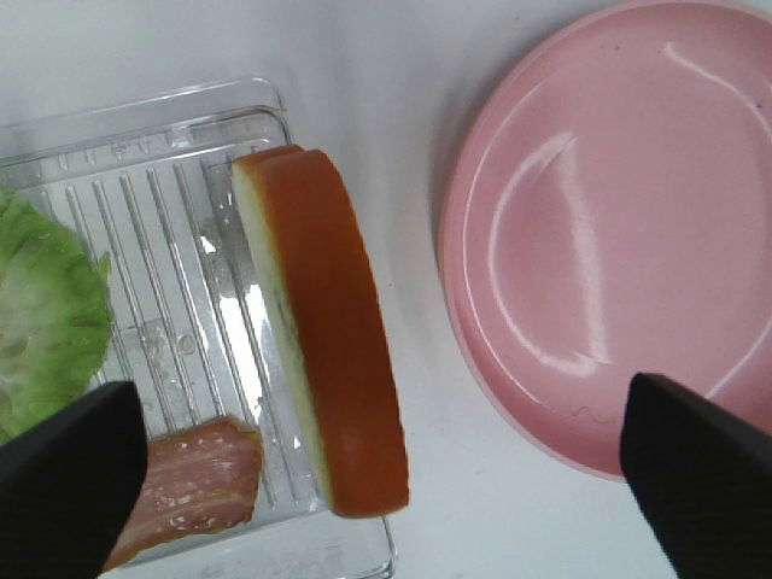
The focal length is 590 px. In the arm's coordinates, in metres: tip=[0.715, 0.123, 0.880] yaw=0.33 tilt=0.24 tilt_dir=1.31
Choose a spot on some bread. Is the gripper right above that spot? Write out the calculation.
Bread: at (315, 276)
Where the gripper would land: (376, 400)
Error right in the picture ≈ -0.013 m
Error up in the picture ≈ 0.027 m
Picture right, in the arm's axes = (cos(yaw), sin(yaw)) = (cos(0.33), sin(0.33)) = (0.946, 0.324)
Picture up, in the arm's axes = (-sin(yaw), cos(yaw)) = (-0.324, 0.946)
Move = error right × picture right + error up × picture up = -0.013 × (0.946, 0.324) + 0.027 × (-0.324, 0.946) = (-0.021, 0.021) m
Target = tip + move = (0.715, 0.123) + (-0.021, 0.021) = (0.694, 0.144) m
Distance to move = √((-0.021)² + 0.021²) = 0.030 m
Lined up (within 0.02 m)? 0.030 ≥ 0.02, so no
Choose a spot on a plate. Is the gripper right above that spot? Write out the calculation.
Plate: at (604, 240)
Where the gripper would land: (376, 400)
Error right in the picture ≈ 0.127 m
Error up in the picture ≈ 0.019 m
Picture right, in the arm's axes = (cos(yaw), sin(yaw)) = (cos(0.33), sin(0.33)) = (0.946, 0.324)
Picture up, in the arm's axes = (-sin(yaw), cos(yaw)) = (-0.324, 0.946)
Move = error right × picture right + error up × picture up = 0.127 × (0.946, 0.324) + 0.019 × (-0.324, 0.946) = (0.114, 0.059) m
Target = tip + move = (0.715, 0.123) + (0.114, 0.059) = (0.829, 0.182) m
Distance to move = √(0.114² + 0.059²) = 0.128 m
Lined up (within 0.02 m)? 0.128 ≥ 0.02, so no
